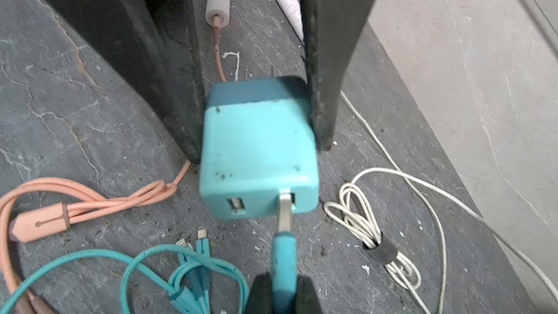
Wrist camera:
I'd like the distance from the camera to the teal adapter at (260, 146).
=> 10.4 cm
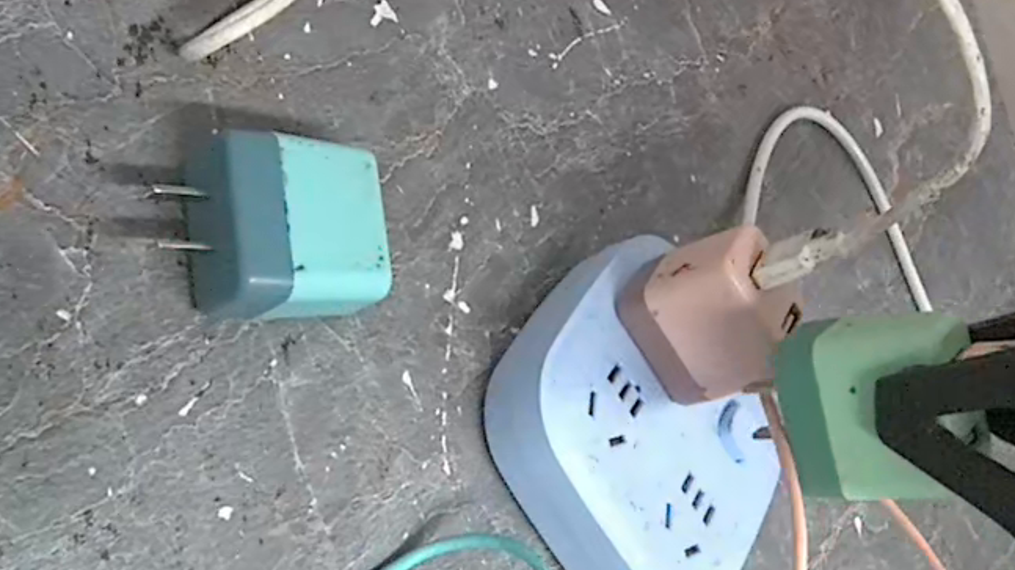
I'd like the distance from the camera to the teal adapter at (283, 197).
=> 26.1 cm
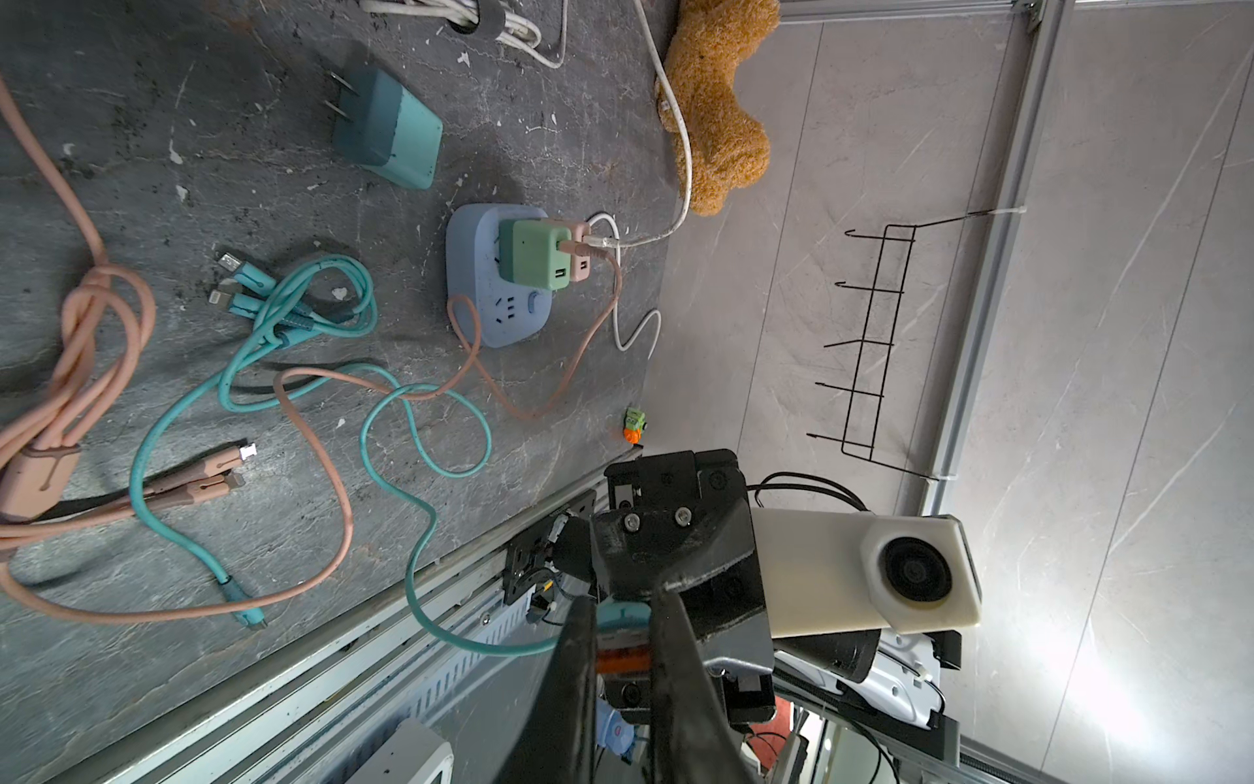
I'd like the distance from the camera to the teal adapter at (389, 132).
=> 22.4 cm
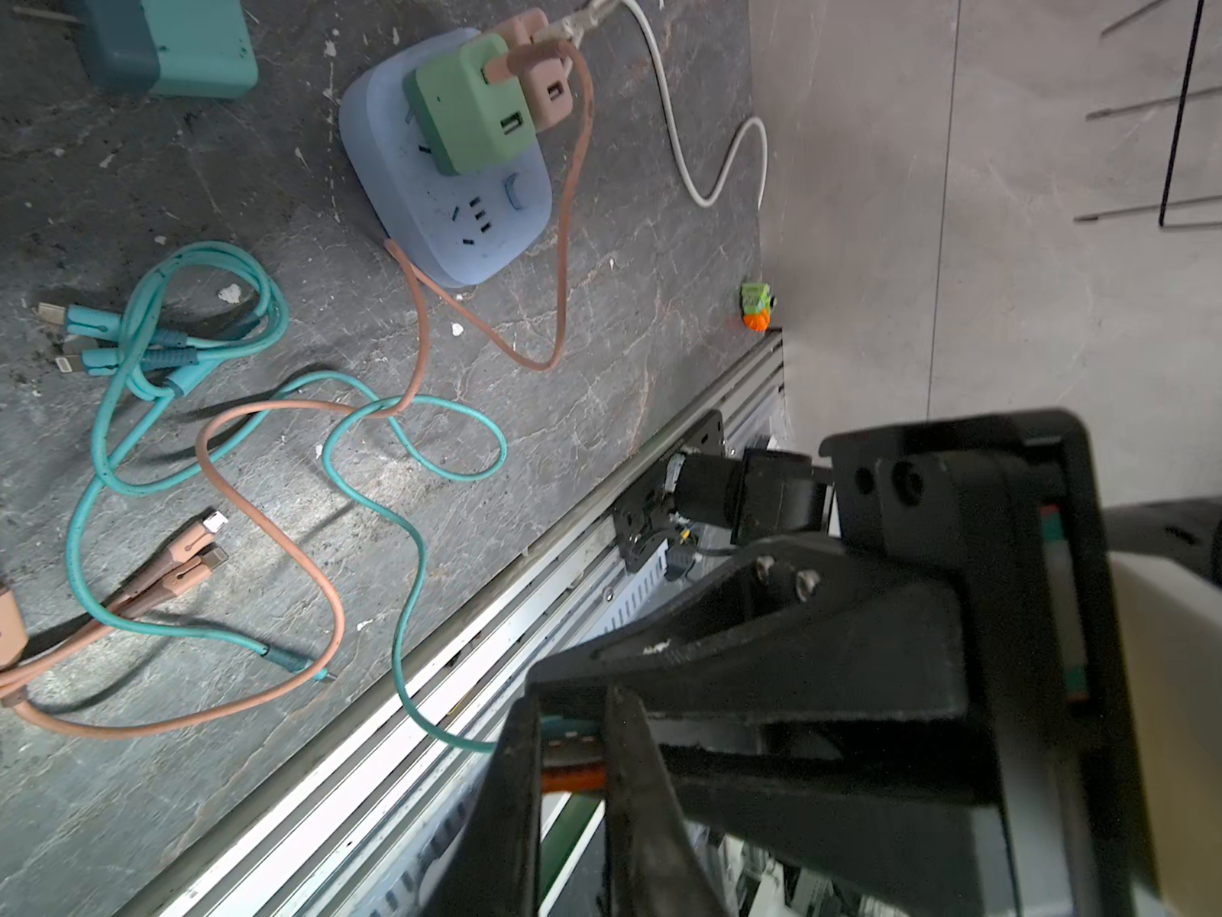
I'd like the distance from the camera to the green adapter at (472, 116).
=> 20.6 cm
